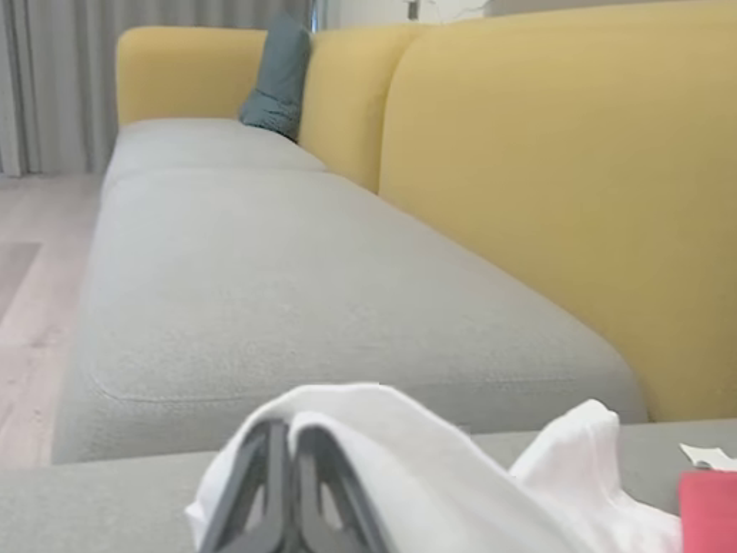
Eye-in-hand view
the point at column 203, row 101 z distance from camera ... 269.3 cm
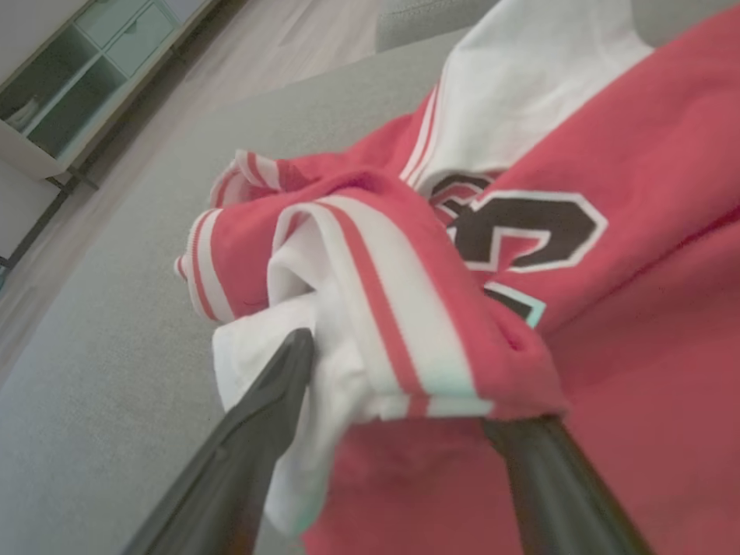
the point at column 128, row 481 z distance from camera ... 19.9 cm
